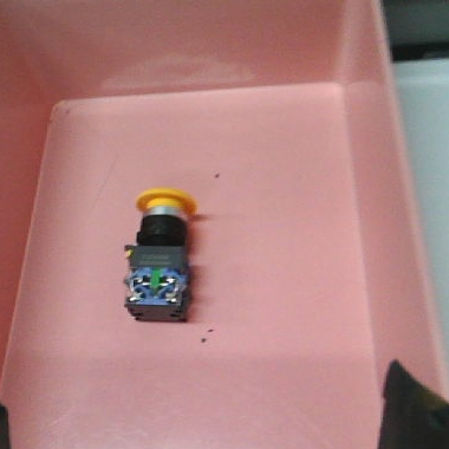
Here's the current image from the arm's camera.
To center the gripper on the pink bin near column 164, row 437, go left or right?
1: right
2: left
2

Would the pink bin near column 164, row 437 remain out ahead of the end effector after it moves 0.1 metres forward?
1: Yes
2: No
1

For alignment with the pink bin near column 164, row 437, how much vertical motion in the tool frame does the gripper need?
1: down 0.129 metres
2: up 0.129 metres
1

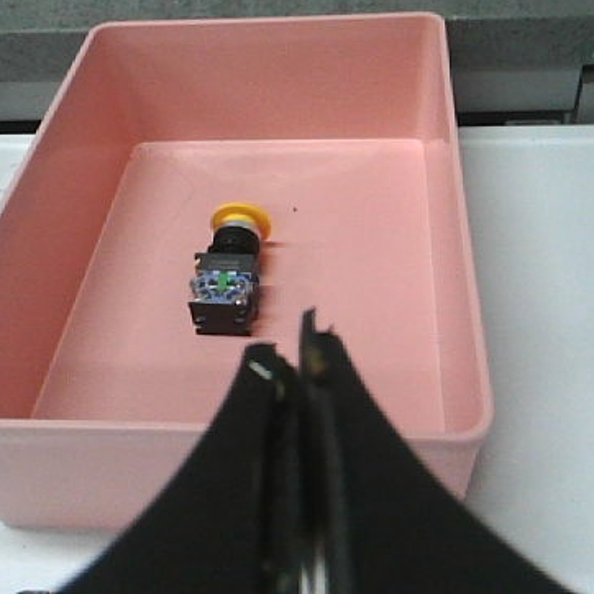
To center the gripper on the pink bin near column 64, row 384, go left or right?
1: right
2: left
2

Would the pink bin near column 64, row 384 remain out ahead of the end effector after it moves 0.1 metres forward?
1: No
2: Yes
2

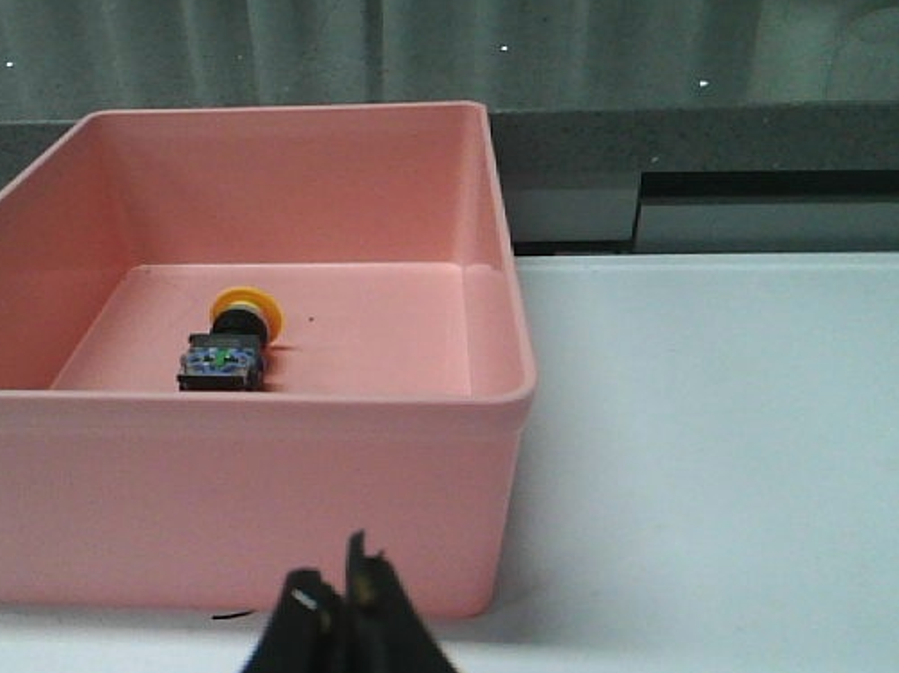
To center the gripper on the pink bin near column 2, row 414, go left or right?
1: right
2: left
2

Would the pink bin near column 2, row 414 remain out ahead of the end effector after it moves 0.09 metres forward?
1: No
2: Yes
2

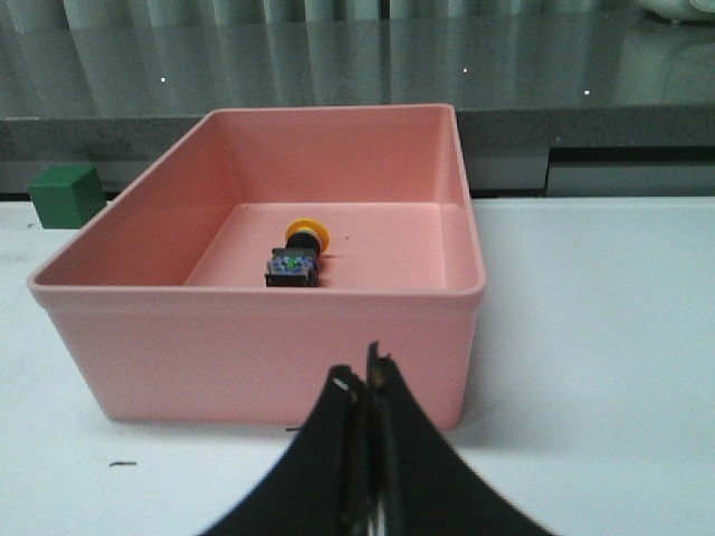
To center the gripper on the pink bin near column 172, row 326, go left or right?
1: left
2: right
1

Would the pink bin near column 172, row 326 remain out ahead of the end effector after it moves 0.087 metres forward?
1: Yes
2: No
1

